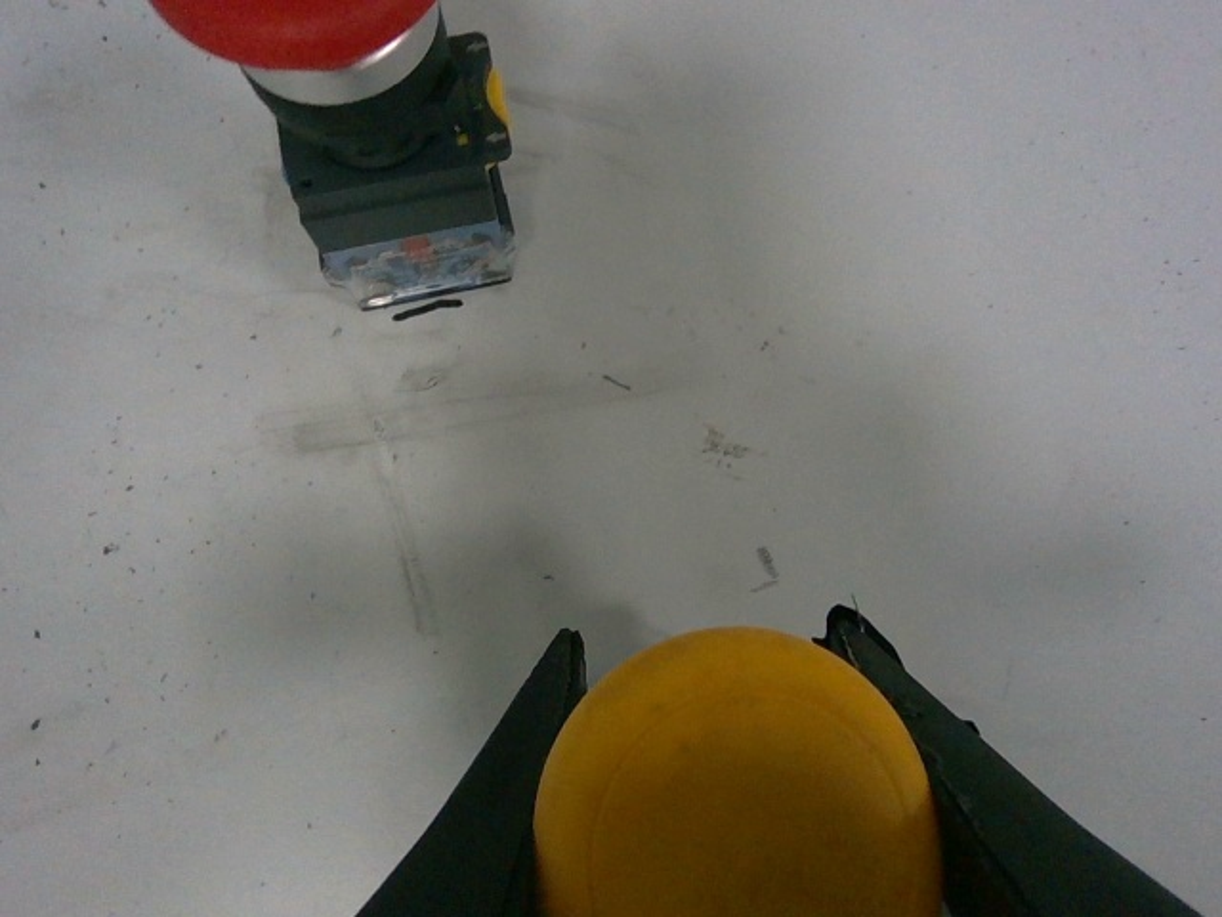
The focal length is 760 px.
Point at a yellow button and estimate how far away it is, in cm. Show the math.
Position in the image: (732, 774)
Opposite edges: (545, 772), (925, 772)
Size in pixels = 925 - 545 = 380 px
Actual size: about 3.5 cm
Distance = focal length * actual size / size in pixels = 760 * 3.5 / 380 = 7.0 cm
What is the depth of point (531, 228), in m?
0.162
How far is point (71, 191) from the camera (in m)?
0.161
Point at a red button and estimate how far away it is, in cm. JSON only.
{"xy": [256, 33], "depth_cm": 8.8}
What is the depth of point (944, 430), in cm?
15.6
